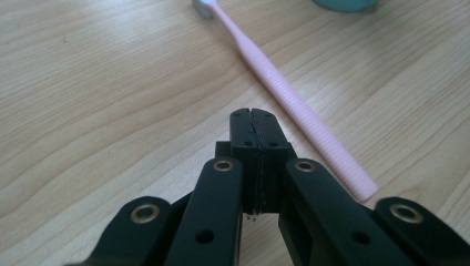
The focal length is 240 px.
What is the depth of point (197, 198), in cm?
6.3
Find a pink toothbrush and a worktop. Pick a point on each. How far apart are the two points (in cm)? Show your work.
Pink toothbrush: pixel (288, 100), depth ~ 14.6 cm
Worktop: pixel (100, 83), depth ~ 15.2 cm
Offset in the image plane ~ 11.9 cm
Depth offset = 15.2 - 14.6 = 0.6 cm
Straight-line distance = sqrt(offset in the image plane**2 + depth offset**2) = sqrt(11.9**2 + 0.6**2) = 11.9 cm
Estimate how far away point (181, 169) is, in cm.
12.9
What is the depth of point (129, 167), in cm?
12.8
